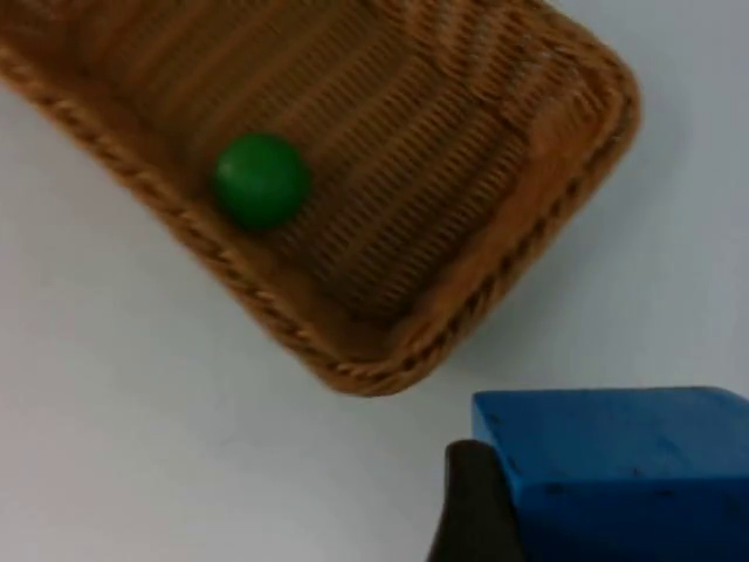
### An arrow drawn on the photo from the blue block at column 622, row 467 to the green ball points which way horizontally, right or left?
left

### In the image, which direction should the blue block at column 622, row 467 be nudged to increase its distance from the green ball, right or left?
right

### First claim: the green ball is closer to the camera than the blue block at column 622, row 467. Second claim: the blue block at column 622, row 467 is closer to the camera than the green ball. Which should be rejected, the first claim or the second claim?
the first claim

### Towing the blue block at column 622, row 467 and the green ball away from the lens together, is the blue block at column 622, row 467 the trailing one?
yes

